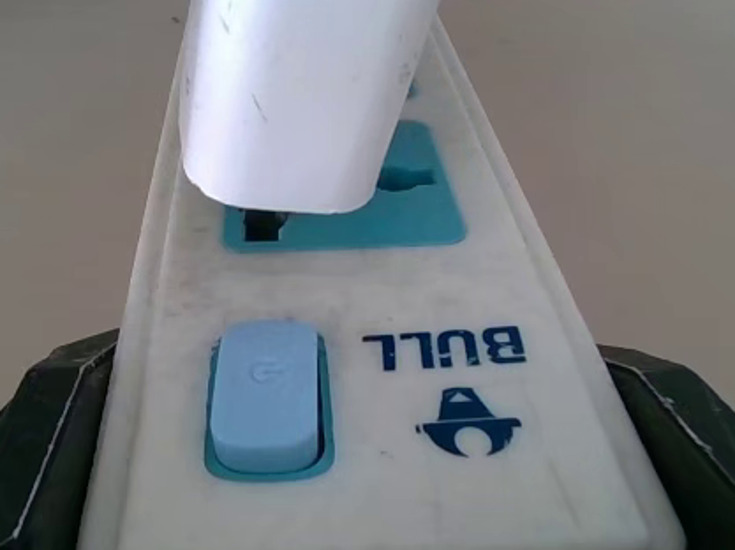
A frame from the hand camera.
Q1. From the image, estimate how long the pale blue switch really is. Use cm. Answer in a sentence.
A1. The estimate for the length of the pale blue switch is 1.6 centimeters.

Q2. Estimate the pale blue switch's real width, not how big it looks in the image. Use cm. Answer in a sentence.
A2. To fit around the pale blue switch, the fingers should spread 1.1 centimeters.

Q3. What is the distance between the camera and the pale blue switch? Use cm. Answer in a sentence.
A3. The estimated depth of the pale blue switch from the camera is 7.2 centimeters.

